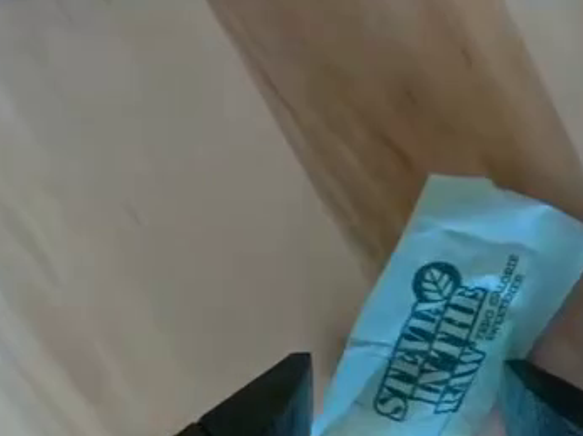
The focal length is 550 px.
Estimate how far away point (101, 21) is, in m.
0.10
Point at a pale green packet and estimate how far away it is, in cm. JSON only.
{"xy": [492, 255], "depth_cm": 10.2}
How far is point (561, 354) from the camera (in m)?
0.11
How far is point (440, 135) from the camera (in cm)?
9.7
